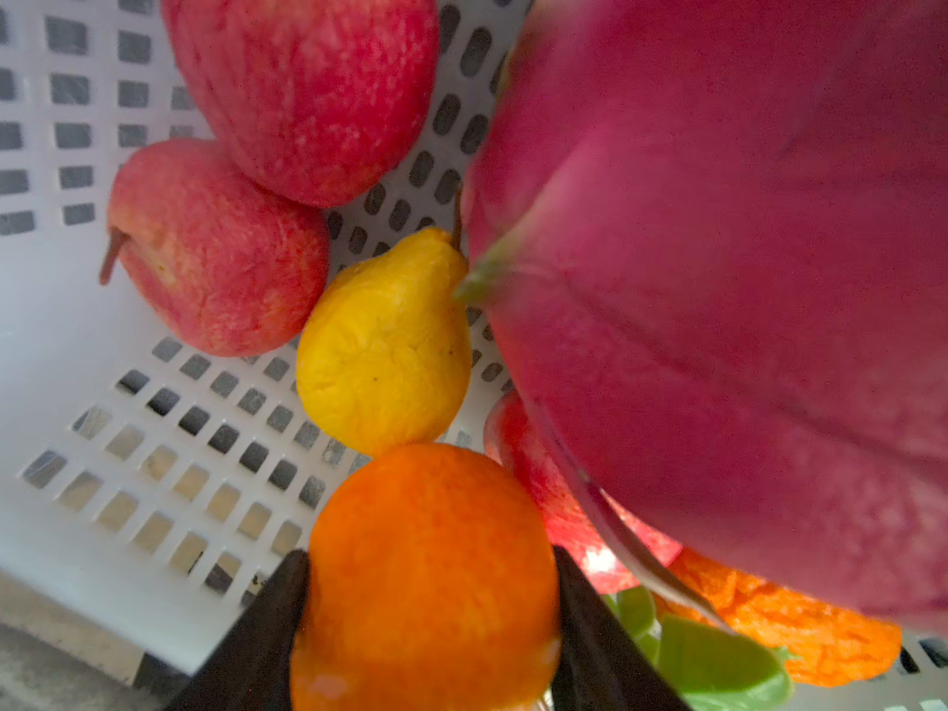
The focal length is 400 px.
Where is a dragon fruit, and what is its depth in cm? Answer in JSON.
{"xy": [723, 201], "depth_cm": 3.9}
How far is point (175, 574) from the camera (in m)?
0.103
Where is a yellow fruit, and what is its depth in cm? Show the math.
Pixel: (384, 364)
Edges: (299, 346), (468, 339)
Span in the image = sqrt((468 - 299)^2 + (346 - 339)^2) = 169 px
True span: about 4.5 cm
Depth = focal length * true span / span in the image = 400 * 4.5 / 169 = 10.7 cm
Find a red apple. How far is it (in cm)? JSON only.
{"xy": [514, 445], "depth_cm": 11.5}
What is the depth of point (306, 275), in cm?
10.9
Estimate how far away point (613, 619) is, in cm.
7.0
